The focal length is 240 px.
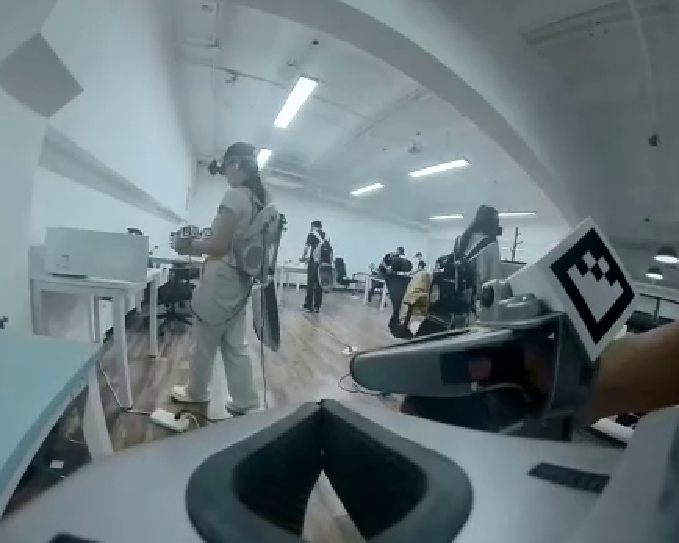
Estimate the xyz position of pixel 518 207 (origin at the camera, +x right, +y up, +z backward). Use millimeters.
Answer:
(4226, 1540, -4877)

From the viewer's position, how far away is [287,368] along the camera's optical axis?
1.987 m

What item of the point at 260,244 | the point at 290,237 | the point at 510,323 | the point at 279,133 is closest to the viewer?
the point at 510,323

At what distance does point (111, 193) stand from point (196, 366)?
1.792m

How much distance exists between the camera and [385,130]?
145.11 inches

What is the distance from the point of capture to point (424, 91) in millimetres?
2540

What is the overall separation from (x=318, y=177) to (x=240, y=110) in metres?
2.727

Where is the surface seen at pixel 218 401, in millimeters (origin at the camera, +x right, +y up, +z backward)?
(-787, -856, -1299)

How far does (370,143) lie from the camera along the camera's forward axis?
164.86 inches

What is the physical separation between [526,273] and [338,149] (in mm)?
5068

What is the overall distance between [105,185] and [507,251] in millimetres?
7179

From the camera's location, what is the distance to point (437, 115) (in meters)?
3.018

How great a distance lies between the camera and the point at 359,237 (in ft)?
19.436

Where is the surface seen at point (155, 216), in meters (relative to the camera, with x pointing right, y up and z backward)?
(-2.792, 0.889, -2.981)

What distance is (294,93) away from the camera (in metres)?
2.335

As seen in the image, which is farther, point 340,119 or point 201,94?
point 340,119

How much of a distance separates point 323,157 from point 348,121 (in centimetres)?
154.0

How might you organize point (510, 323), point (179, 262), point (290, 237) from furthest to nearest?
point (290, 237) > point (179, 262) > point (510, 323)

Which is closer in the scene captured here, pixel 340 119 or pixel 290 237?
pixel 340 119

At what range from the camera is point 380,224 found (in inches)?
238.26

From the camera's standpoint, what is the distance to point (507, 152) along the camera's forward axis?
1.702 meters

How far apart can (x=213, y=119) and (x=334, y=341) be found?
408.7cm

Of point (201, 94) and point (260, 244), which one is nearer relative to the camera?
point (260, 244)
